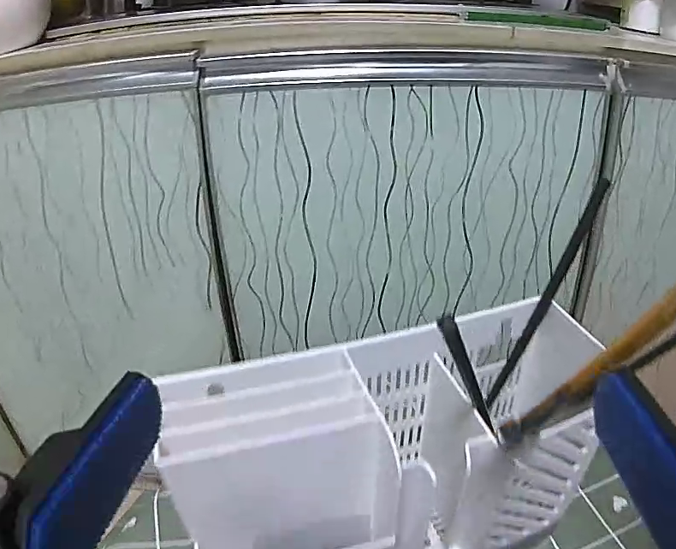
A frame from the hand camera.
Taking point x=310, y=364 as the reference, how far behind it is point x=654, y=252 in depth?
Around 324 millimetres

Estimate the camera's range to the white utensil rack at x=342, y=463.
Around 236 millimetres

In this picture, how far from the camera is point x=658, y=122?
Around 505 millimetres

